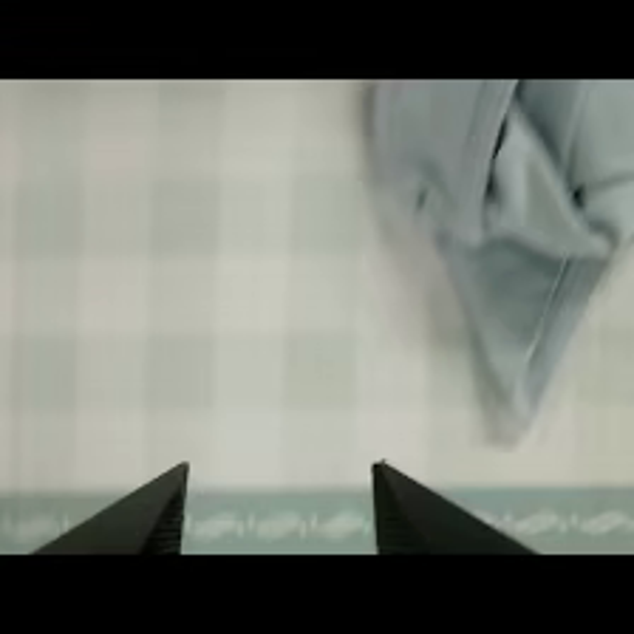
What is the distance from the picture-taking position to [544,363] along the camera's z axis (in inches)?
13.93

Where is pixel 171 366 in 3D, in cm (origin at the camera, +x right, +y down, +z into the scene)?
(-5.9, 0.7, 37.0)

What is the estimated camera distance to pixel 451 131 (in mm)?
355

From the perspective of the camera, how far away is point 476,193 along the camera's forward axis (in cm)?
35.1

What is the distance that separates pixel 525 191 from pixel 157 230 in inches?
7.97

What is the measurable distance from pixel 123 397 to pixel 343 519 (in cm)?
14.2

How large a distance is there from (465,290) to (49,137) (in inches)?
9.97

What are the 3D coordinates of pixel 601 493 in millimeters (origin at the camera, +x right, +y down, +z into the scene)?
(176, 76, 351)

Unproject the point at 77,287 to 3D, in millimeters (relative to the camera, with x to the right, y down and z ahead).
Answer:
(-114, -38, 375)

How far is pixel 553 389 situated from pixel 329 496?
13.6cm

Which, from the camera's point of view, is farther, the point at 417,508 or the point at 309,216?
the point at 309,216

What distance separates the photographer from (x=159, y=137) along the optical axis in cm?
37.3

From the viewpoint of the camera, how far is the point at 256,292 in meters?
0.368

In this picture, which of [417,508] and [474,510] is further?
[474,510]

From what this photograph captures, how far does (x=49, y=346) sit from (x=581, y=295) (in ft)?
0.973

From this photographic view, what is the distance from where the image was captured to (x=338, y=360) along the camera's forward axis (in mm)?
364

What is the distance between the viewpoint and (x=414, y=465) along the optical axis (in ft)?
1.174

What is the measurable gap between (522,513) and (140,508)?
262mm

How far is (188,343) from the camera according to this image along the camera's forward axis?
37.0cm

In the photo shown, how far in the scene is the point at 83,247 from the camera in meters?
0.376

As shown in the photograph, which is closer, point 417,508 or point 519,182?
point 417,508
